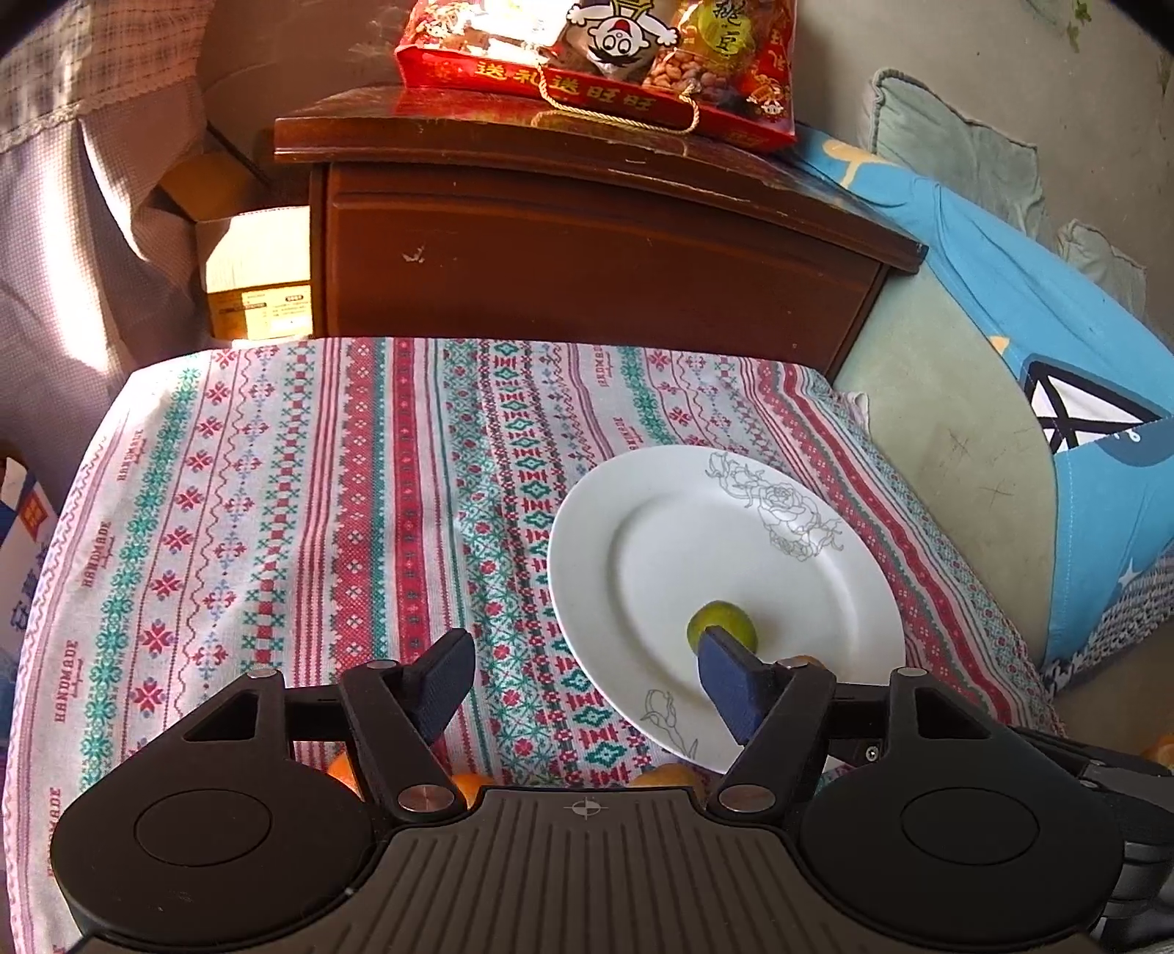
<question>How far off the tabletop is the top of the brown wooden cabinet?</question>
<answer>Its top is 165 mm up.</answer>
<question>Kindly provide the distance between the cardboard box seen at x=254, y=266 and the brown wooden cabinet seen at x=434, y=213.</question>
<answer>That's roughly 227 mm.</answer>
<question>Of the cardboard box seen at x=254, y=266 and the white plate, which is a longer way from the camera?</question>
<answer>The cardboard box is more distant.</answer>
